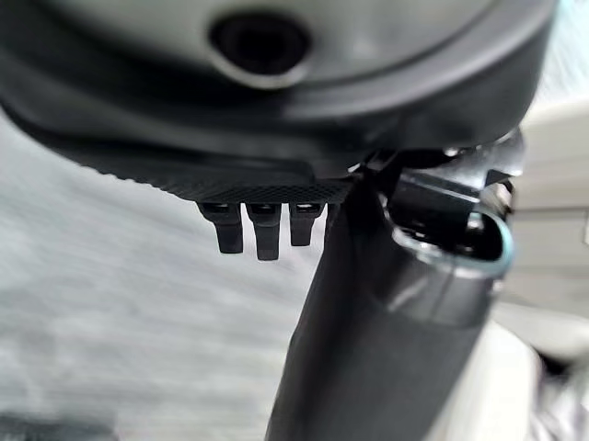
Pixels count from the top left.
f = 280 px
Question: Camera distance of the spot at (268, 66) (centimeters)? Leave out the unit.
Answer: 4.9

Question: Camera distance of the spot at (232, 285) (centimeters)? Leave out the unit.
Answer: 60.5

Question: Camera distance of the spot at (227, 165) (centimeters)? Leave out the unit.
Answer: 6.4

